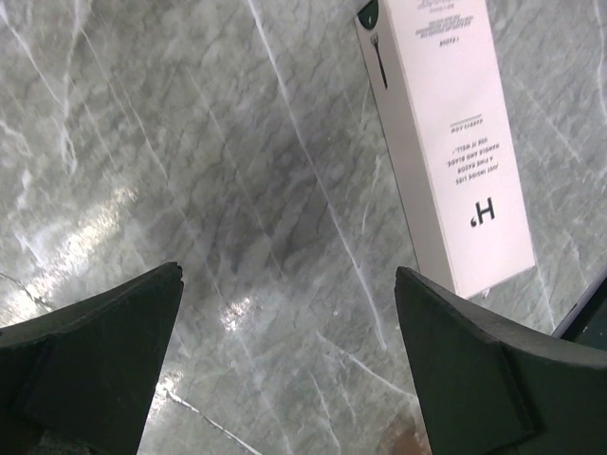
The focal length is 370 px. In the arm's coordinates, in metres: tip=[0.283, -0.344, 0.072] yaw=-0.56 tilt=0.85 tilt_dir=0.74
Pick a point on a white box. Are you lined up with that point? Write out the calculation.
White box: at (429, 51)
Spot straight below the gripper: (261, 254)
Error right in the picture ≈ 0.076 m
Error up in the picture ≈ 0.103 m
Picture right, in the arm's axes = (cos(yaw), sin(yaw)) = (cos(-0.56), sin(-0.56)) = (0.847, -0.531)
Picture up, in the arm's axes = (-sin(yaw), cos(yaw)) = (0.531, 0.847)
Move = error right × picture right + error up × picture up = 0.076 × (0.847, -0.531) + 0.103 × (0.531, 0.847) = (0.119, 0.047) m
Target = tip + move = (0.283, -0.344) + (0.119, 0.047) = (0.402, -0.297) m
Distance to move = √(0.119² + 0.047²) = 0.128 m
Lined up (within 0.02 m)? 0.128 ≥ 0.02, so no
